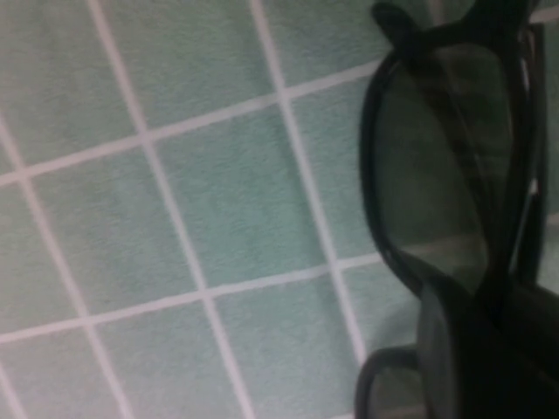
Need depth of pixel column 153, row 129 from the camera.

146 mm

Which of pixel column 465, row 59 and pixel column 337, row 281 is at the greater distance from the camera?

pixel column 337, row 281

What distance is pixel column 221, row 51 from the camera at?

138 mm

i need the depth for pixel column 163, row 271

159 mm

